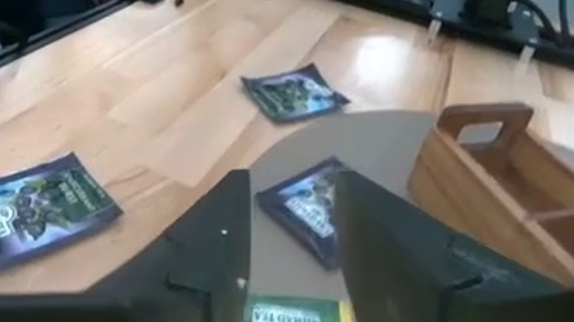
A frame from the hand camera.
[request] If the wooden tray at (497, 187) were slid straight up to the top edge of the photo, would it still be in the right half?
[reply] yes
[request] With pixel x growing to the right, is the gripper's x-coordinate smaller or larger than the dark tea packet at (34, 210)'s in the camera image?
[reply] larger
